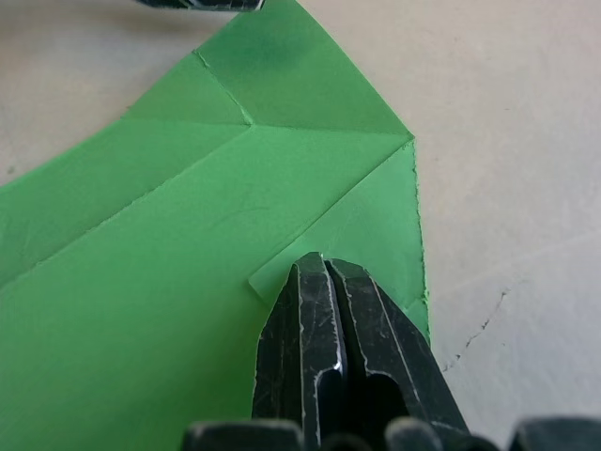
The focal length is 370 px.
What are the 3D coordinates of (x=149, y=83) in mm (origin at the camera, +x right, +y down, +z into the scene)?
(-55, -51, 132)

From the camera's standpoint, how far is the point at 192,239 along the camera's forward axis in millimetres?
109

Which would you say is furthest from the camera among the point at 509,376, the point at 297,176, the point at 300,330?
the point at 297,176

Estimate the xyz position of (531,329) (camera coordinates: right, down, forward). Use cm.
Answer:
(6.3, 2.9, 9.9)

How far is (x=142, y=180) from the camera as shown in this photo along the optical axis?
0.12 meters

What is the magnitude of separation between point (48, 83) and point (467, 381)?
166 mm

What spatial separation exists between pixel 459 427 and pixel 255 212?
0.08m

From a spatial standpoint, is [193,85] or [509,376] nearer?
[509,376]

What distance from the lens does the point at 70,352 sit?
0.09 metres

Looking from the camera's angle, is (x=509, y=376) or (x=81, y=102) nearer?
(x=509, y=376)

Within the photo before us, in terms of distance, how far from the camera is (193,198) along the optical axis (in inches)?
4.51

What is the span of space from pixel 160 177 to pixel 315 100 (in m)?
0.06

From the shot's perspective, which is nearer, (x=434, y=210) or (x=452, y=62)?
(x=434, y=210)

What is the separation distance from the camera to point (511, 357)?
0.10 meters

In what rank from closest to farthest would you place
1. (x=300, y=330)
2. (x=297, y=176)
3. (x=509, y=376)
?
(x=300, y=330) → (x=509, y=376) → (x=297, y=176)

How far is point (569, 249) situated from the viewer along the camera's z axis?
0.359ft

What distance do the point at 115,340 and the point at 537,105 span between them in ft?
0.52

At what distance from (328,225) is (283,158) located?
0.03 meters

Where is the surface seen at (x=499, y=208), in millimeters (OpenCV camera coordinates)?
(63, -5, 115)

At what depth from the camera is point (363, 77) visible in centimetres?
13.7

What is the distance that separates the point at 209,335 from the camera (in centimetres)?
9.6

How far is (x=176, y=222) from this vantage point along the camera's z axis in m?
0.11

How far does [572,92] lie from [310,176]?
0.351ft
